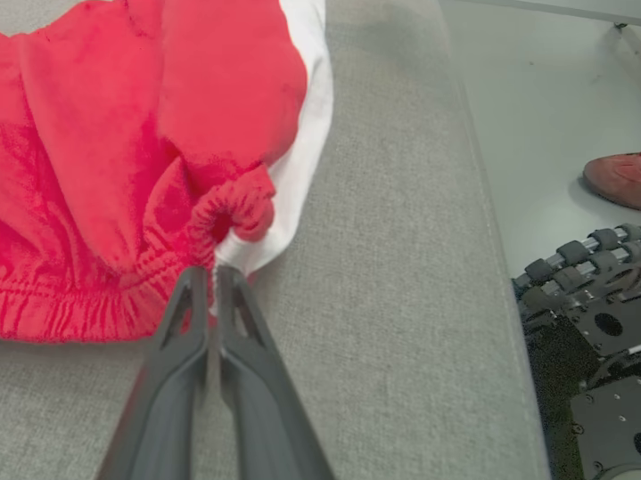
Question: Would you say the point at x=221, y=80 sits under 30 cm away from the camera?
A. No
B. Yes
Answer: B

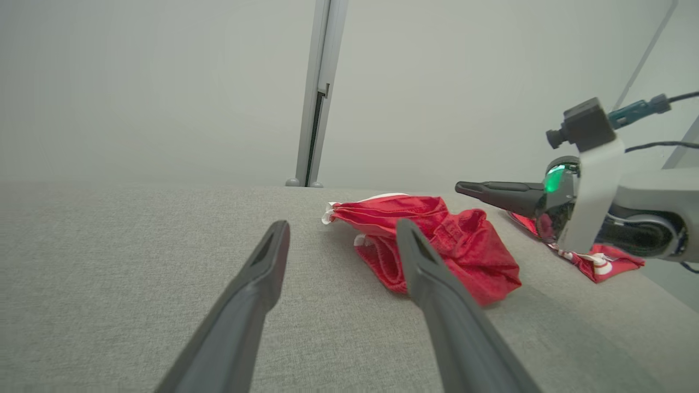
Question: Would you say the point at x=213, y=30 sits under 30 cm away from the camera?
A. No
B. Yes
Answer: A

